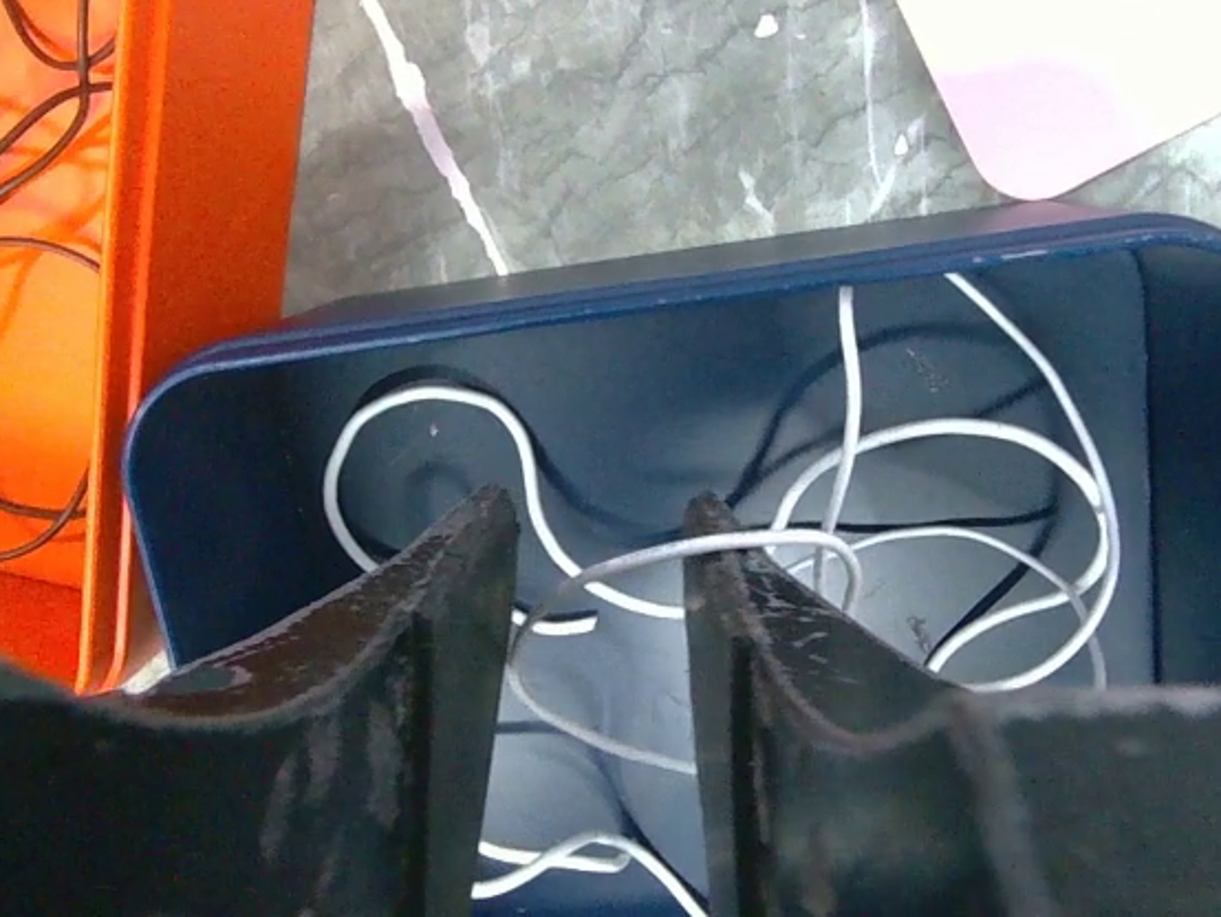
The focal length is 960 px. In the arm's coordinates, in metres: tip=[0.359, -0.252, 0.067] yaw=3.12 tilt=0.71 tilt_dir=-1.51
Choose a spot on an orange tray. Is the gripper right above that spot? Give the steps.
Orange tray: at (25, 349)
Spot straight below the gripper: (627, 428)
Offset right in the picture: about -0.135 m
Offset up in the picture: about 0.015 m
Picture right, in the arm's axes = (cos(yaw), sin(yaw)) = (cos(3.12), sin(3.12)) = (-1.000, 0.022)
Picture up, in the arm's axes = (-sin(yaw), cos(yaw)) = (-0.022, -1.000)
Move = offset right * picture right + offset up * picture up = -0.135 * (-1.000, 0.022) + 0.015 * (-0.022, -1.000) = (0.135, -0.018) m
New position = tip + move = (0.359, -0.252) + (0.135, -0.018) = (0.494, -0.270) m
Distance to move = sqrt(0.135^2 + (-0.018)^2) = 0.136 m
Lined up (within 0.02 m)? 0.136 >= 0.02, so no
